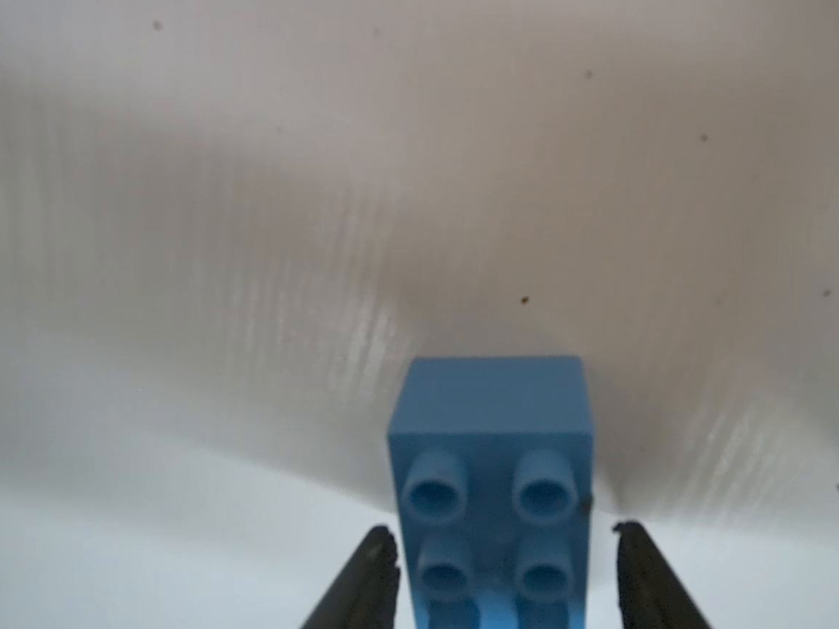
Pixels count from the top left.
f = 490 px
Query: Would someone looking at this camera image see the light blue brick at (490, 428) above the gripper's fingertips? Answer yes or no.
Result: Yes
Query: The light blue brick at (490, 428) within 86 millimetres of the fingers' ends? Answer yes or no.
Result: Yes
